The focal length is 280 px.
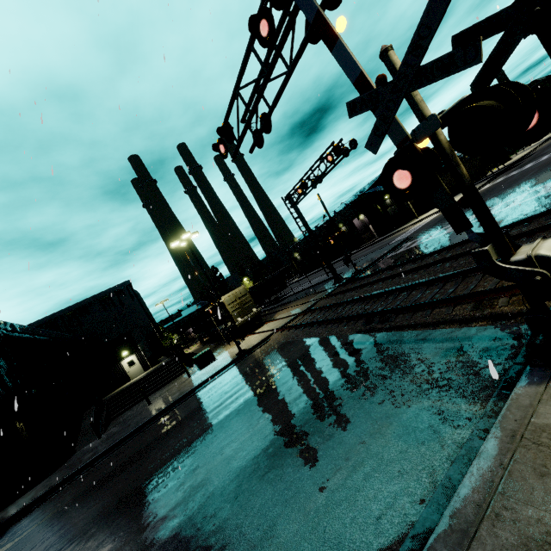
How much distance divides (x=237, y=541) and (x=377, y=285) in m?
13.4

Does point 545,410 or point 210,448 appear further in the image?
point 210,448

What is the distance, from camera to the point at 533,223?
35.0ft

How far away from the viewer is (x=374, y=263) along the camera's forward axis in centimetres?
2441

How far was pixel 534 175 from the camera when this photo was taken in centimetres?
2197

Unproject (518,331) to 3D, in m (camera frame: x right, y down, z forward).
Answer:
(4.86, 1.11, 5.50)

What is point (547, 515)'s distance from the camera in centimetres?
250

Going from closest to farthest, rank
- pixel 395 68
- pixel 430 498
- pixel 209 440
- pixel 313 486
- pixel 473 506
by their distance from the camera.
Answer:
pixel 473 506
pixel 430 498
pixel 395 68
pixel 313 486
pixel 209 440

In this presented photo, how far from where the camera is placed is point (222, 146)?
971 centimetres

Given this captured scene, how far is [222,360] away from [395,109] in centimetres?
1861

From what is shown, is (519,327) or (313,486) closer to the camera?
(313,486)

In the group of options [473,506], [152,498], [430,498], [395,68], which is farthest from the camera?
[152,498]

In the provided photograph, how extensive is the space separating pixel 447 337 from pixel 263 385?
678 cm

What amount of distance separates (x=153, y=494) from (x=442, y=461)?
295 inches

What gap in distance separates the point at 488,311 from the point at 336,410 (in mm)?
4370

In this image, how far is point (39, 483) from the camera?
15.2m

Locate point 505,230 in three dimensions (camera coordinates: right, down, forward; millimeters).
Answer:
(3481, -683, 4164)

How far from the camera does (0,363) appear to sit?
1912 cm

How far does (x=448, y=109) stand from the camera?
364cm

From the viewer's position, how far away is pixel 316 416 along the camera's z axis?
6664 mm

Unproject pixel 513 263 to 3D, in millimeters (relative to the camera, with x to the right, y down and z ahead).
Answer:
(3228, -169, 3736)

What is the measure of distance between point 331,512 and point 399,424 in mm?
1850
